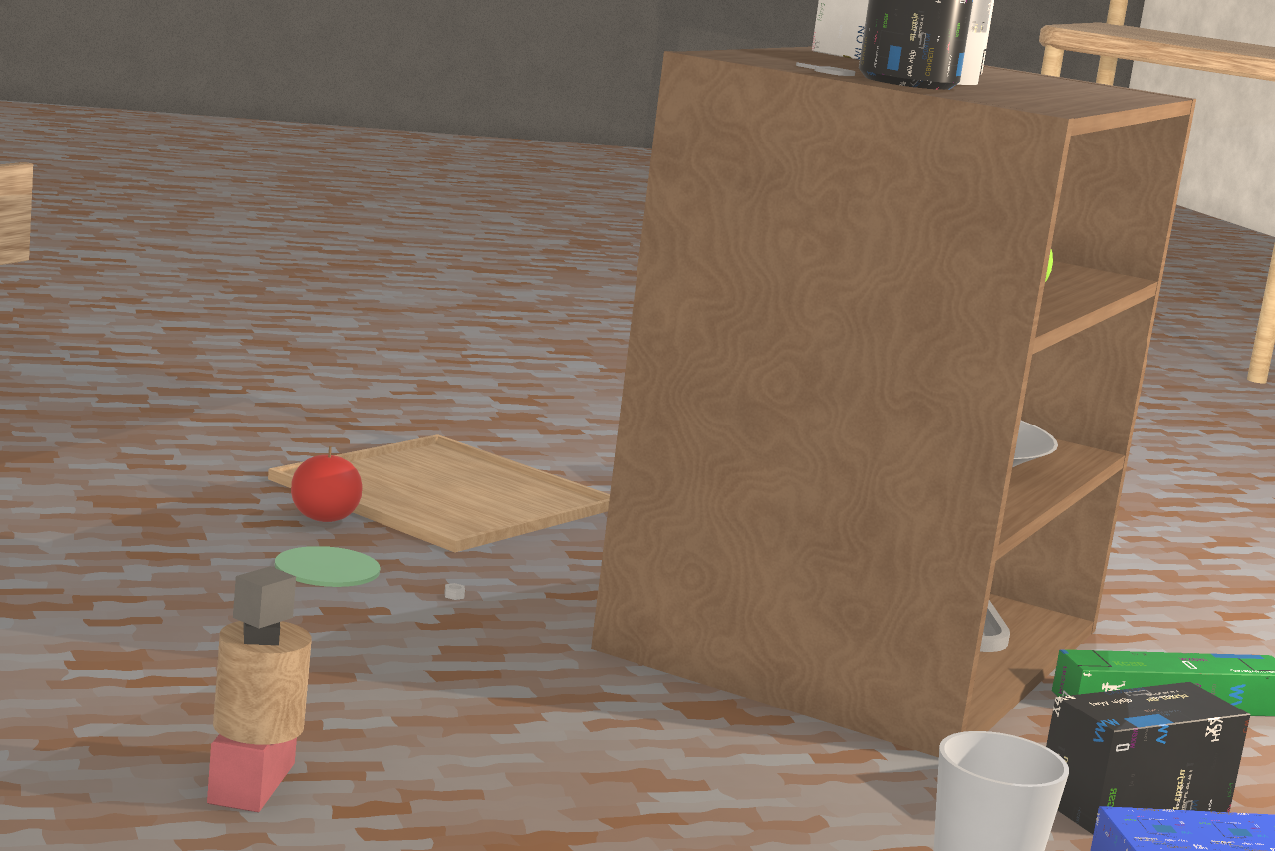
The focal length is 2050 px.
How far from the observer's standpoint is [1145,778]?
1.44 metres

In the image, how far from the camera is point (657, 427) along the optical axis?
5.221ft

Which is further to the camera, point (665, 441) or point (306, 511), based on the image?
point (306, 511)

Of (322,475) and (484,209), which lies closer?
(322,475)

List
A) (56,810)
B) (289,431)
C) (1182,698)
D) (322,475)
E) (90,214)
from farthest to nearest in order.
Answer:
(90,214), (289,431), (322,475), (1182,698), (56,810)

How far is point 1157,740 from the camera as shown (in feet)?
4.70

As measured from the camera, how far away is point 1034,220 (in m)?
1.42

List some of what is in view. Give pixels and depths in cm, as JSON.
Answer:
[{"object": "key", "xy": [828, 69], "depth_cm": 152.2}]

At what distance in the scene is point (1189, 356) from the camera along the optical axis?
123.06 inches

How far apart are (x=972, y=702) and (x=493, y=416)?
845mm

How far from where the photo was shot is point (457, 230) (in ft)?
11.15

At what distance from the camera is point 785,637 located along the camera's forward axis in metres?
1.57

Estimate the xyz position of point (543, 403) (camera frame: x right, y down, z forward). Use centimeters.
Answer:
(-11.0, -2.6, 238.7)

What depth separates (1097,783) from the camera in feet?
4.67

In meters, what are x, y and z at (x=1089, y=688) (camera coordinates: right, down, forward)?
(0.362, 0.210, 1.644)

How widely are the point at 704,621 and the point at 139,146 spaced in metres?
2.54

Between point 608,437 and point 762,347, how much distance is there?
752mm

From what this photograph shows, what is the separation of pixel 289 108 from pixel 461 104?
15.03 inches
